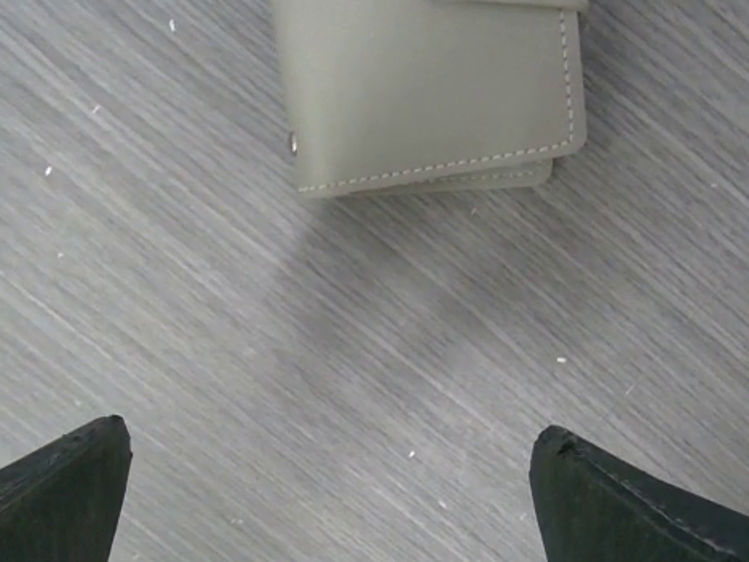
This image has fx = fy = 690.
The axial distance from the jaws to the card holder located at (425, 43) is 92 mm.
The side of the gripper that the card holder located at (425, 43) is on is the right.
